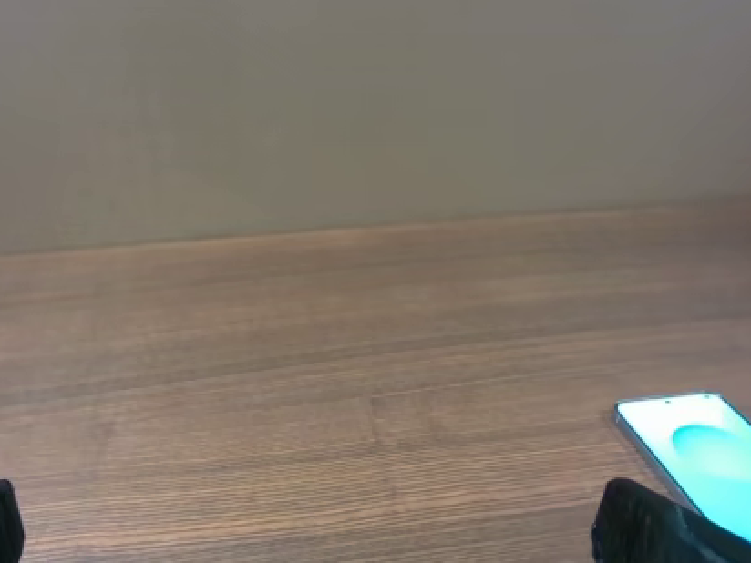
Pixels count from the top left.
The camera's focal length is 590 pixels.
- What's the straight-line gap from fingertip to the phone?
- 315 millimetres
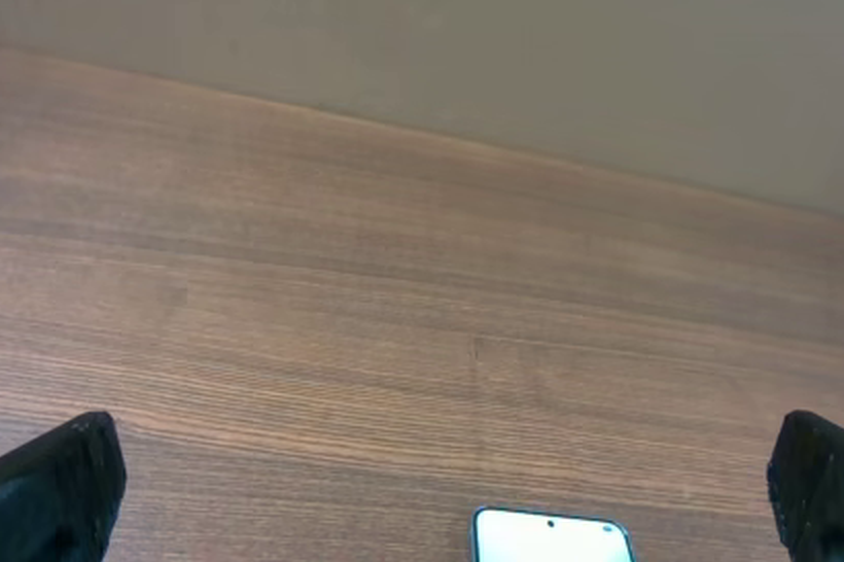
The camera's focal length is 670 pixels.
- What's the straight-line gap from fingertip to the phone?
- 206 millimetres
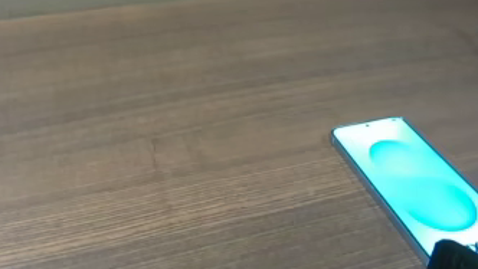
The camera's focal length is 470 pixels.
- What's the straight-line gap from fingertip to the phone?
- 280 millimetres
